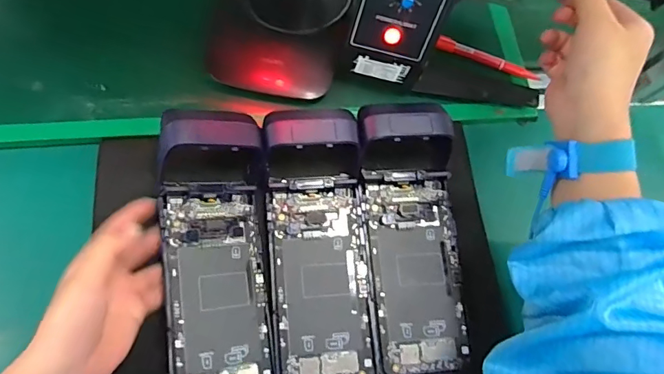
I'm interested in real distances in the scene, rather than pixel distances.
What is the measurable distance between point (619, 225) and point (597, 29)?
12.9 cm

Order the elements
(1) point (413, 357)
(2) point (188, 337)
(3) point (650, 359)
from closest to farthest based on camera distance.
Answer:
1. (3) point (650, 359)
2. (2) point (188, 337)
3. (1) point (413, 357)

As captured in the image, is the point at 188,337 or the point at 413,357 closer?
the point at 188,337

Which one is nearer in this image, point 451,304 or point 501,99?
point 451,304

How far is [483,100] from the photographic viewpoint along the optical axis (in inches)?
18.00

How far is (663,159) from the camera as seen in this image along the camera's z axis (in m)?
0.527

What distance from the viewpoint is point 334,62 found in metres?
0.437

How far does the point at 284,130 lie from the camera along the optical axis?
0.376 metres

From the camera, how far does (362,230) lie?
402 mm

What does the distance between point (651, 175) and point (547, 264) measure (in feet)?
0.964

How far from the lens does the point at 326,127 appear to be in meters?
0.383

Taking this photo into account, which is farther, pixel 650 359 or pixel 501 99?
pixel 501 99

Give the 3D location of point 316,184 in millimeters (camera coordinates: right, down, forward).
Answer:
(-14, -2, 401)

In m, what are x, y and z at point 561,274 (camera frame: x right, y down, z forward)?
(0.151, 0.057, 0.324)

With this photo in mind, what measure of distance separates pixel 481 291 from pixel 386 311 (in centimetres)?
9.4

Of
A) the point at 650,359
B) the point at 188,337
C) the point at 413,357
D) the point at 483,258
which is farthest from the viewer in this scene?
the point at 483,258

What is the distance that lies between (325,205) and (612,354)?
220 millimetres

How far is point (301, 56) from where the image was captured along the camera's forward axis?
434mm

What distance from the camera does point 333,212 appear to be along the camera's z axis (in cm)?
40.1

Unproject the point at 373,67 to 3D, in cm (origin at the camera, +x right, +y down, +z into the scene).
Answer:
(3.7, -10.9, 41.8)

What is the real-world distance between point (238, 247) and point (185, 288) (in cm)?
5.3

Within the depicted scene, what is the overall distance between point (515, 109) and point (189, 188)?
1.054 ft

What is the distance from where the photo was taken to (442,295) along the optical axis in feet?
1.316
